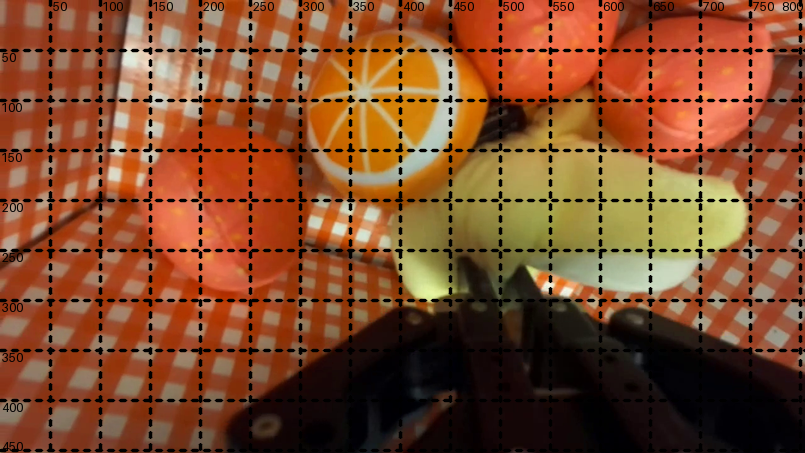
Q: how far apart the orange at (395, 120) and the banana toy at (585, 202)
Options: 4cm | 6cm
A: 6cm
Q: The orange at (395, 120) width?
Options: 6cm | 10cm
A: 6cm
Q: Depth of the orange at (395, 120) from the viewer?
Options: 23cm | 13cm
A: 13cm
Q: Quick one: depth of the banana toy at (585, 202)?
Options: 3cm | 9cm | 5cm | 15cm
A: 15cm
